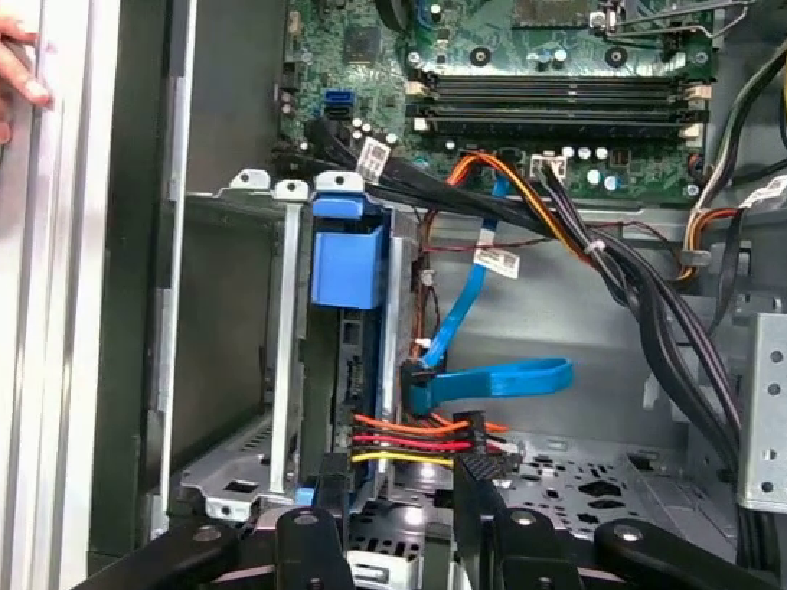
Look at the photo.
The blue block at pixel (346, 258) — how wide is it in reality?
Roughly 2.4 cm
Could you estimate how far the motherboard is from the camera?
Roughly 33.0 cm
